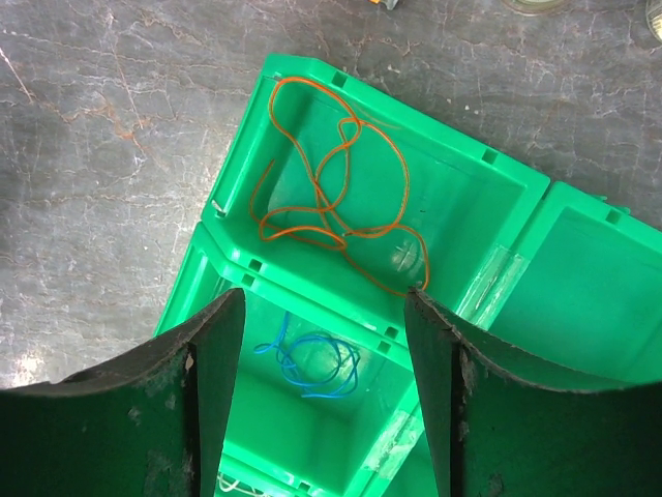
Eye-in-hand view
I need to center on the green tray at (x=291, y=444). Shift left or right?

Left

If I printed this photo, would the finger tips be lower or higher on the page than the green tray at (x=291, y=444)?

Higher

